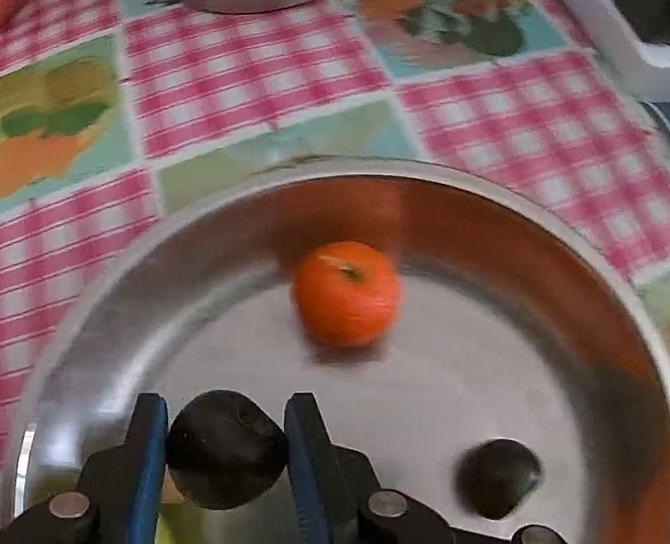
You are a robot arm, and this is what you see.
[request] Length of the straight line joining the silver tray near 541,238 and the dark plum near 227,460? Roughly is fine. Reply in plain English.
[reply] Straight-line distance, the silver tray near 541,238 to the dark plum near 227,460: 13cm.
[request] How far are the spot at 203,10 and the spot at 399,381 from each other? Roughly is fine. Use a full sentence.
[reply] Measured in 3D, the distance from the spot at 203,10 to the spot at 399,381 is 23cm.
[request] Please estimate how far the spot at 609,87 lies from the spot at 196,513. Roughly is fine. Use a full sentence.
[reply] The Euclidean distance from the spot at 609,87 to the spot at 196,513 measures 28cm.
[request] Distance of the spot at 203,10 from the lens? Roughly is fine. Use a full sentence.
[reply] The camera depth at the spot at 203,10 is 27cm.
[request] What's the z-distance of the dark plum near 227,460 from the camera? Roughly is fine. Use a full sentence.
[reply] Judging by eye, the dark plum near 227,460 is 10cm from the camera.
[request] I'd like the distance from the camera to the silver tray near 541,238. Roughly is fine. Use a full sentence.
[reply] The estimated depth of the silver tray near 541,238 from the camera is 17cm.
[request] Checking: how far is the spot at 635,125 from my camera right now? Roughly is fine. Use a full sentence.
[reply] The estimated depth of the spot at 635,125 from the camera is 23cm.
